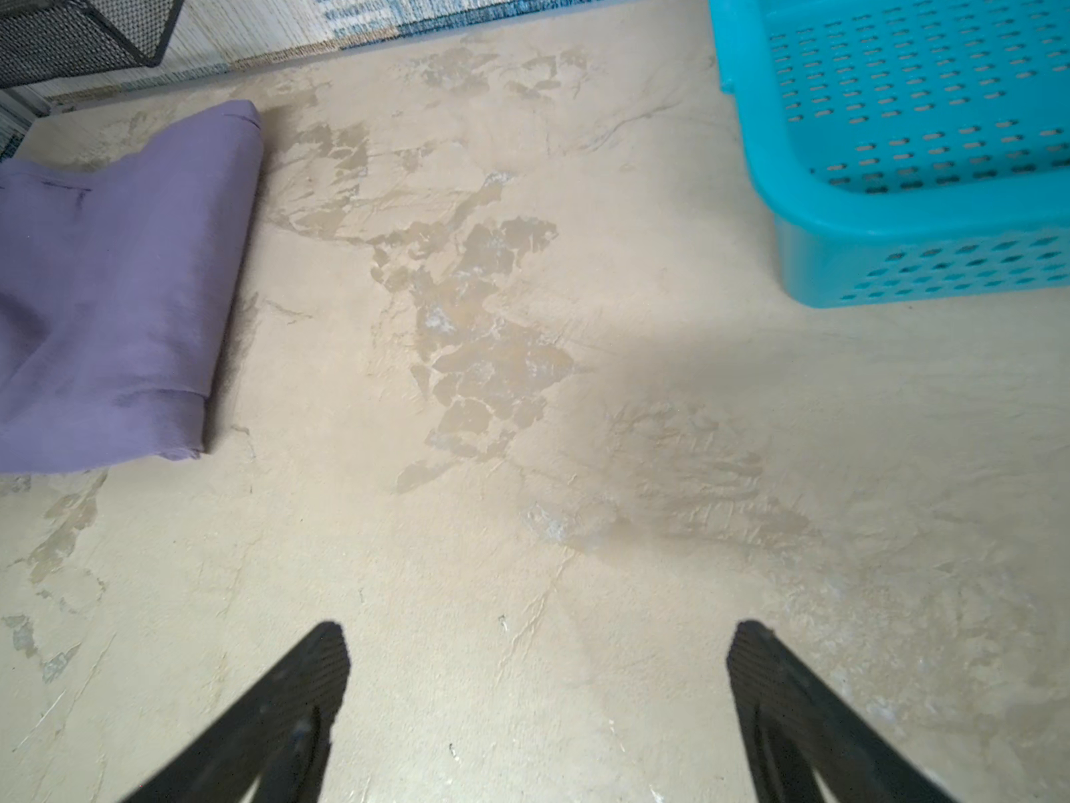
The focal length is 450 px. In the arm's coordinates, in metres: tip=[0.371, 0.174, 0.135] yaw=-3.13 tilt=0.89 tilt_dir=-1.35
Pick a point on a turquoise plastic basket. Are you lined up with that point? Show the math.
Turquoise plastic basket: pixel (966, 140)
Where the gripper would land if lowered straight down: (606, 630)
Offset right in the image ~ 0.193 m
Offset up in the image ~ 0.212 m
Image right, in the arm's axes = (cos(yaw), sin(yaw)) = (cos(-3.13), sin(-3.13)) = (-1.000, -0.012)
Image up, in the arm's axes = (-sin(yaw), cos(yaw)) = (0.012, -1.000)
Move = offset right * image right + offset up * image up = 0.193 * (-1.000, -0.012) + 0.212 * (0.012, -1.000) = (-0.190, -0.214) m
Target = tip + move = (0.371, 0.174) + (-0.190, -0.214) = (0.181, -0.040) m
Distance to move = sqrt((-0.190)**2 + (-0.214)**2) = 0.286 m
Lined up (within 0.02 m)? 0.286 >= 0.02, so no
